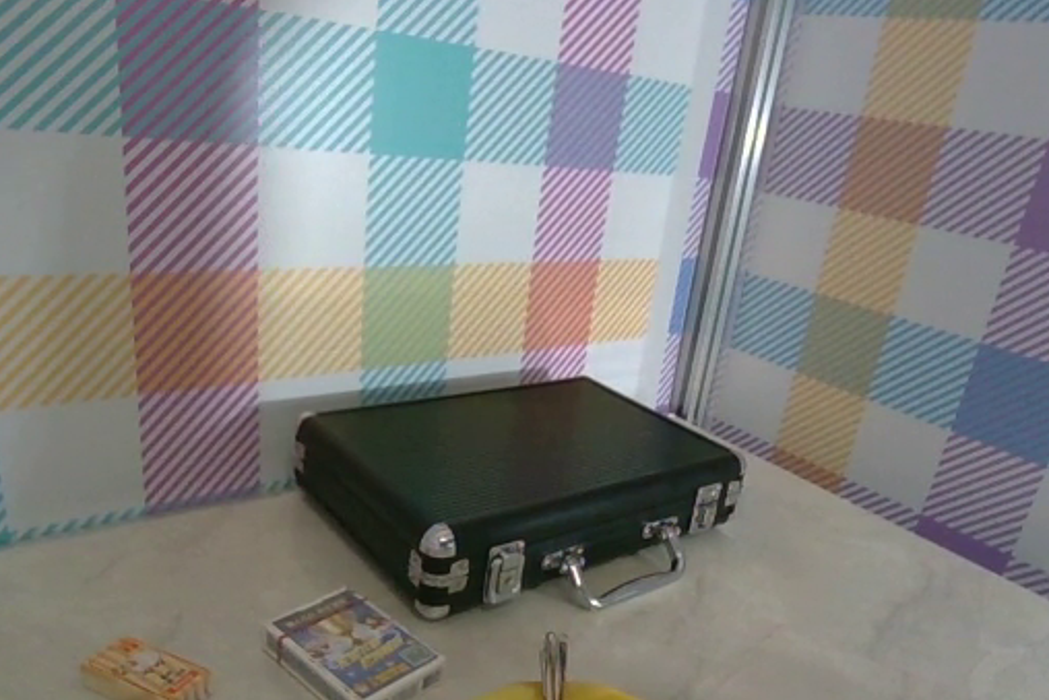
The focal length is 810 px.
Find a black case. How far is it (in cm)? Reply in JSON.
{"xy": [465, 494], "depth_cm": 52.1}
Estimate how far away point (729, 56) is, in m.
0.83
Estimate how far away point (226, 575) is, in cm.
52.0
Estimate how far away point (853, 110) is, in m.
0.79
